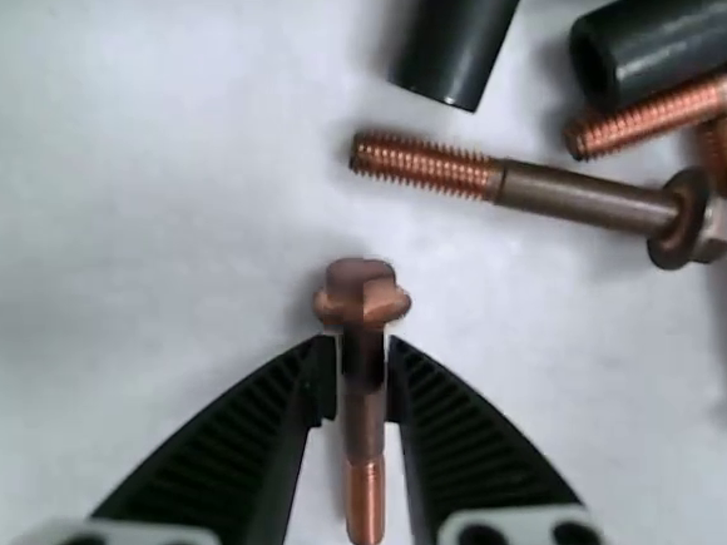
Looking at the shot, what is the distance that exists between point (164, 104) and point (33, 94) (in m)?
0.027

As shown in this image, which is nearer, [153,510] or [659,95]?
[153,510]

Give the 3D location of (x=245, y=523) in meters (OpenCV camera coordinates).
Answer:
(-0.017, 0.036, 0.081)

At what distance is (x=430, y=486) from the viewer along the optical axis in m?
0.086

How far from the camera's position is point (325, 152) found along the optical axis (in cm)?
12.1

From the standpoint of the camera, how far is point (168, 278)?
5.02 inches

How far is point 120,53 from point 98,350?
0.216 feet

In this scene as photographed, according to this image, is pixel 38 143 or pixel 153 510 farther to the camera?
pixel 38 143

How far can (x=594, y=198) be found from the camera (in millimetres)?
113

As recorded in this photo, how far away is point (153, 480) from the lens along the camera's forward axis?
88mm

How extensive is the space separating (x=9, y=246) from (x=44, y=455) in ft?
0.173

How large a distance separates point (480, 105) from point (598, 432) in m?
0.085

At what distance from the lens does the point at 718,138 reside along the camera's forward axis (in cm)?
11.6

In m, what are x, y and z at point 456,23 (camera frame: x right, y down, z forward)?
(0.016, -0.044, 0.099)

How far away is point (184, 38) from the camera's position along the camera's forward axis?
0.114m

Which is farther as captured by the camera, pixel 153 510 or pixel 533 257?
pixel 533 257

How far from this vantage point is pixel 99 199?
0.123 metres
